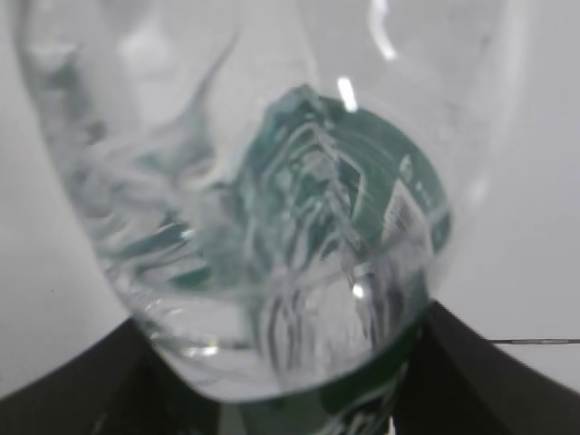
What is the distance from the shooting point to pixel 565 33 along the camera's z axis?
0.999ft

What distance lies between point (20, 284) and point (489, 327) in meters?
0.276

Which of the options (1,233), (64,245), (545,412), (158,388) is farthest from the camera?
(64,245)

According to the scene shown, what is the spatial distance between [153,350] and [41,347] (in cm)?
11.3

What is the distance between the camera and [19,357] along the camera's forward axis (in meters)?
0.157

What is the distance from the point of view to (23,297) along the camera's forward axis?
0.162m

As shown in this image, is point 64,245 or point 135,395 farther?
point 64,245

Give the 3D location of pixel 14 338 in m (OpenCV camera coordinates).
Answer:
(-0.097, 0.048, 0.156)

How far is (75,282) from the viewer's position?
0.189 meters

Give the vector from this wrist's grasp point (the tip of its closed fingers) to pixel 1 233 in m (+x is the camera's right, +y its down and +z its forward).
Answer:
(-0.102, -0.014, 0.038)

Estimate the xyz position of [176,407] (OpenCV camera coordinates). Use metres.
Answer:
(-0.024, 0.042, 0.091)

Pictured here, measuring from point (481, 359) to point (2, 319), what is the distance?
15.2 cm

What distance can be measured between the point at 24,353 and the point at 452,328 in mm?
149

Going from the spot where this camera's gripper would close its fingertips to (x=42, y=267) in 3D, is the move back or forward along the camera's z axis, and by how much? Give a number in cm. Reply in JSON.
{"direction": "forward", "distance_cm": 5.1}

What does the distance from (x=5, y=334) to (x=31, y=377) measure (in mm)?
21

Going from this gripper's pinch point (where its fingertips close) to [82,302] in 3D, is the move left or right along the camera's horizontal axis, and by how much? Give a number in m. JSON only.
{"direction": "left", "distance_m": 0.088}

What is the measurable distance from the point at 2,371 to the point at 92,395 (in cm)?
11.1

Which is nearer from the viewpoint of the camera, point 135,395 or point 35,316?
point 135,395

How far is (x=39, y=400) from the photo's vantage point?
0.064 m

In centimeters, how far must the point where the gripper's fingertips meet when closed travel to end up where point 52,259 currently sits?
11.0

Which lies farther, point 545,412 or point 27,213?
point 27,213

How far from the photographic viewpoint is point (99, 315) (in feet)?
0.660

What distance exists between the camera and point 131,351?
0.258ft

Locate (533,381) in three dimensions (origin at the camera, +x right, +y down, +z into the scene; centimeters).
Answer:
(3.7, 2.8, 6.9)

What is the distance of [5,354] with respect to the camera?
152mm

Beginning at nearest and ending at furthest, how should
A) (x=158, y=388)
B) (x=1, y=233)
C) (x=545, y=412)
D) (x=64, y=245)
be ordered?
(x=545, y=412), (x=158, y=388), (x=1, y=233), (x=64, y=245)

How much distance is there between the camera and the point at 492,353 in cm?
7.8
